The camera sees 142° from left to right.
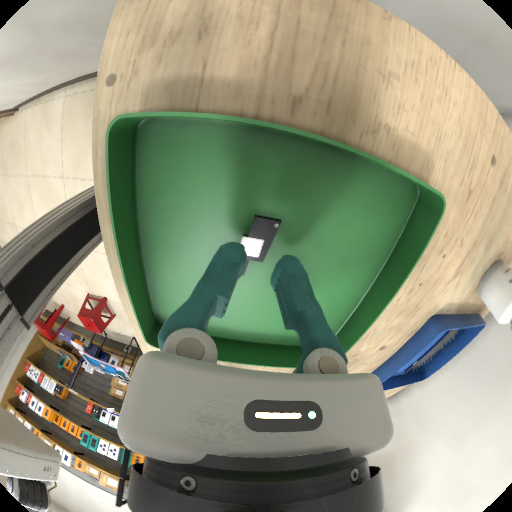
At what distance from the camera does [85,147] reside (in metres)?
0.814

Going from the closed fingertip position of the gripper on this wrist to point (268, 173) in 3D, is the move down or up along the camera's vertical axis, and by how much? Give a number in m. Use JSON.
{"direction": "up", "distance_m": 0.053}

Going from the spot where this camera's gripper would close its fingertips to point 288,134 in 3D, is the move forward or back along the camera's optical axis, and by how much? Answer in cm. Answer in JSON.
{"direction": "back", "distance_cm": 2.4}

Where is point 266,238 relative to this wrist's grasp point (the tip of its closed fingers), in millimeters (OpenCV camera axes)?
(5, -16, 11)

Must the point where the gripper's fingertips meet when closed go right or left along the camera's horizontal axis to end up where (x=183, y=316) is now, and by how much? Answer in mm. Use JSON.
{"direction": "left", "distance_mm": 29}

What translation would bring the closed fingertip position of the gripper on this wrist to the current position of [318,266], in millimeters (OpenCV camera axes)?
(45, 3, 27)

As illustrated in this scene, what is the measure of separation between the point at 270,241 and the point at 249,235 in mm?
14

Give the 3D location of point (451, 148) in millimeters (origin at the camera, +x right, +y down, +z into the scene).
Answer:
(148, -81, 89)

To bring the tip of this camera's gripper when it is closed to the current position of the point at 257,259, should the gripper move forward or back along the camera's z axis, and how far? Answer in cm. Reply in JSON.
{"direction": "forward", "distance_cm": 2.0}

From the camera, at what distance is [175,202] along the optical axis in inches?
4.85

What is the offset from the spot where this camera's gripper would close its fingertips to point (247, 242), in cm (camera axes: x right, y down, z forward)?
(-0.7, -1.4, 1.2)

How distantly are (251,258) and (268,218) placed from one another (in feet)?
0.104

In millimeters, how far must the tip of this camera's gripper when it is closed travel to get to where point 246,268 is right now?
29

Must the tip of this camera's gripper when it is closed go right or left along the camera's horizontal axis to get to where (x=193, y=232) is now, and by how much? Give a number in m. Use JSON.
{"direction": "left", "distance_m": 0.045}

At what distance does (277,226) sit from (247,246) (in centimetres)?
2.4

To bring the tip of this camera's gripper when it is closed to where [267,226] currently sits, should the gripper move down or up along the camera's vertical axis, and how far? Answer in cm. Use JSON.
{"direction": "up", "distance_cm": 2.4}

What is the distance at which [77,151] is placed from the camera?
0.818m

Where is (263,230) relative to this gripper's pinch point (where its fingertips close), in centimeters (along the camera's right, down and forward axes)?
(0.3, -2.1, 0.7)

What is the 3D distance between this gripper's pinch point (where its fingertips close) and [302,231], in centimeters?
3.8

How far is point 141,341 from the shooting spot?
23.0 centimetres
